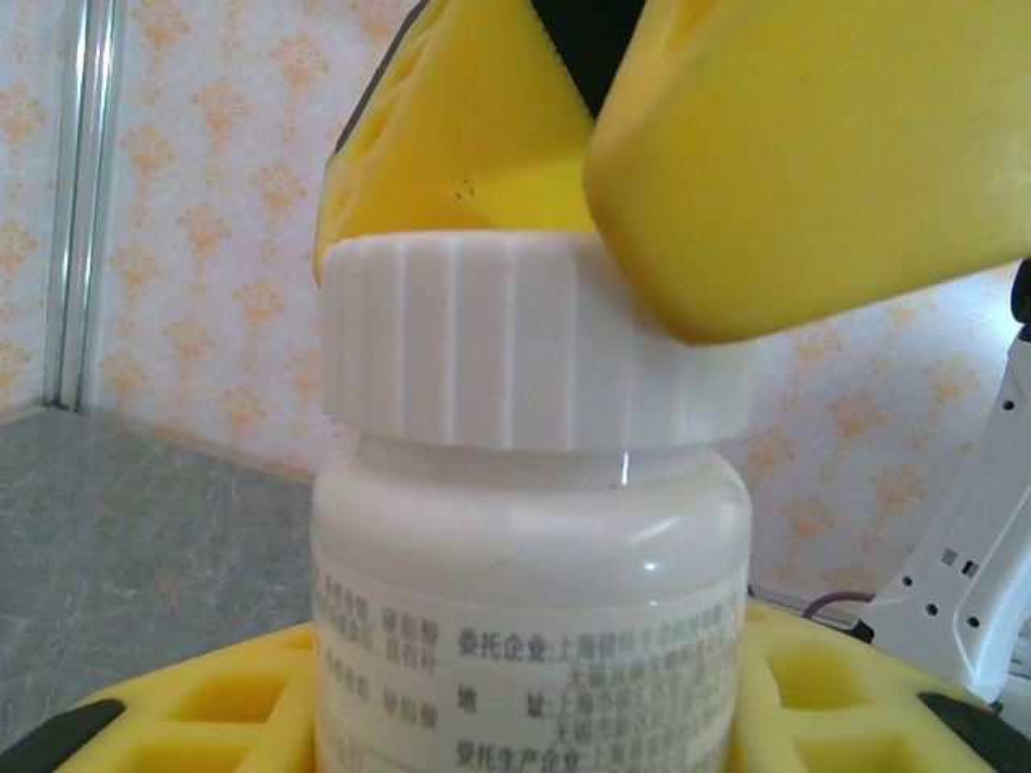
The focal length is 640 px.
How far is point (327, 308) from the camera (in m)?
0.059
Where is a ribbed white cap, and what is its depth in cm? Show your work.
Position in the image: (474, 338)
Edge pixels: (535, 450), (539, 233)
Size in the image = sqrt((539 - 535)**2 + (450 - 233)**2) = 217 px
Real size ~ 1.6 cm
Depth = focal length * real size / size in the image = 640 * 1.6 / 217 = 4.7 cm
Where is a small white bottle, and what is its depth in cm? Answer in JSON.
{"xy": [532, 530], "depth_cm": 4.9}
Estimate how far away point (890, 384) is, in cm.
63.9
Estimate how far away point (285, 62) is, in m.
0.620
